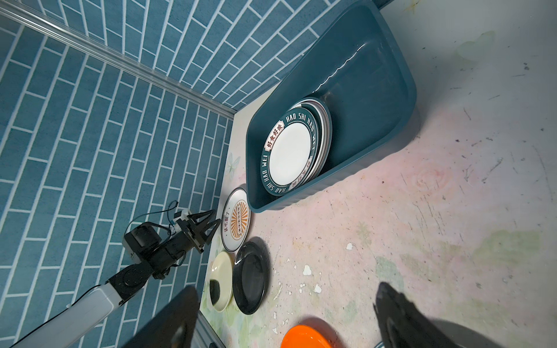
Operator: Which way, up or down in the image, would the black plate seen at [250, 271] have to slide to end up at the orange plate seen at [300, 336]?
Robot: down
Operator: left or right: gripper position relative to the orange plate seen at [300, 336] in the image?
Robot: left
Operator: The orange plate seen at [300, 336] is the goal; which way does the black plate seen at [250, 271] move relative to the camera: farther or closer?
Robot: closer
Operator: Could you check whether the black plate seen at [250, 271] is right or left of the gripper in this image?
Robot: left
